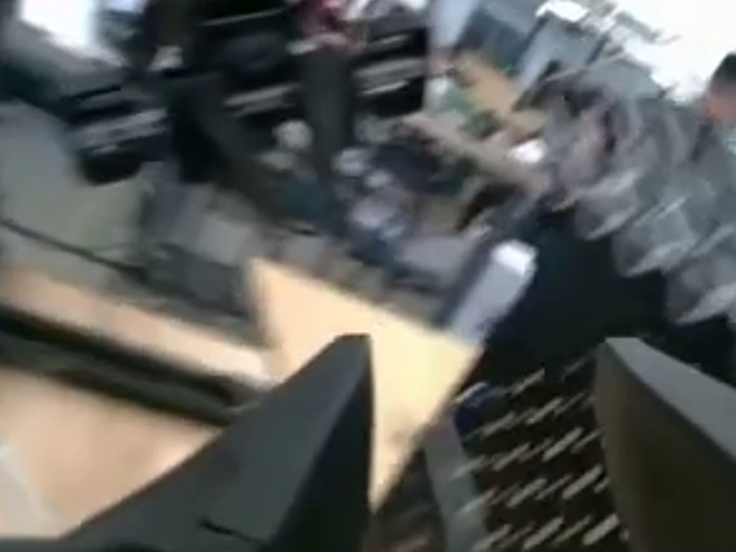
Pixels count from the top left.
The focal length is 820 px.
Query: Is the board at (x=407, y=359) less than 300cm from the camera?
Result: yes
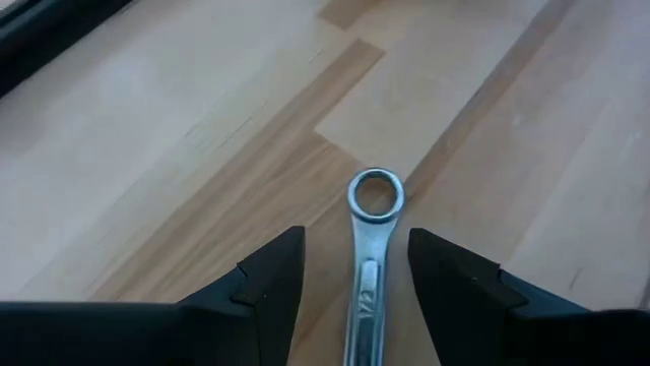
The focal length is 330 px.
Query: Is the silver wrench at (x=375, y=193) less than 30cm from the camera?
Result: yes
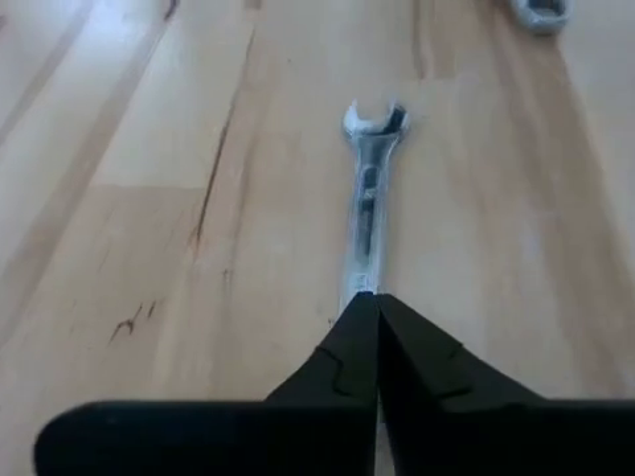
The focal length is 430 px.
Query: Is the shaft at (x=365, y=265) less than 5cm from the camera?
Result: no
